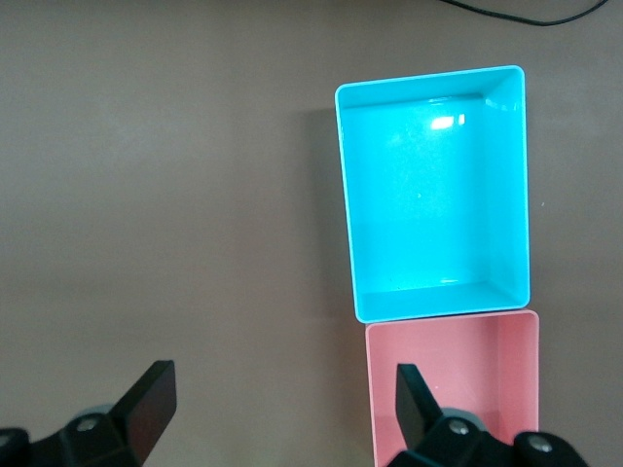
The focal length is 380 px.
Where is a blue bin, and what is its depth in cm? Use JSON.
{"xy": [433, 143], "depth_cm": 58.1}
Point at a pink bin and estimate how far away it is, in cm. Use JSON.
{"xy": [477, 360], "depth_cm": 62.8}
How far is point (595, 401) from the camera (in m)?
0.635
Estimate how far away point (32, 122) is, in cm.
59.0
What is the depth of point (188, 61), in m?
0.572
